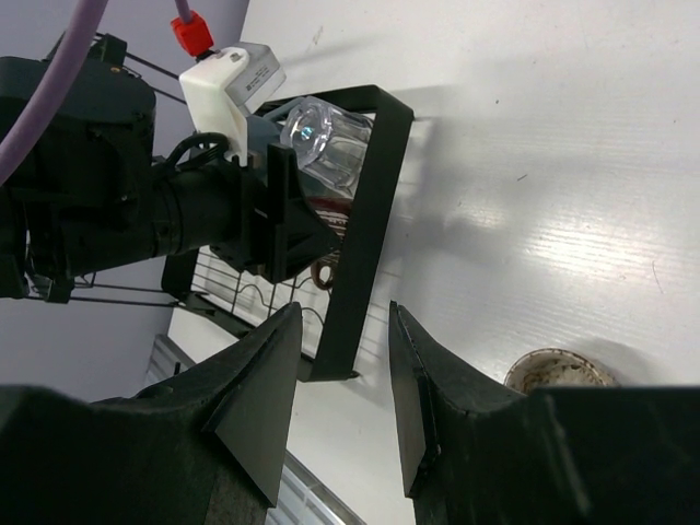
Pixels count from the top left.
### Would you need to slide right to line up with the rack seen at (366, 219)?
yes

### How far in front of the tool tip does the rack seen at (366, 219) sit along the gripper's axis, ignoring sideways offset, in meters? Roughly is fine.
0.20m

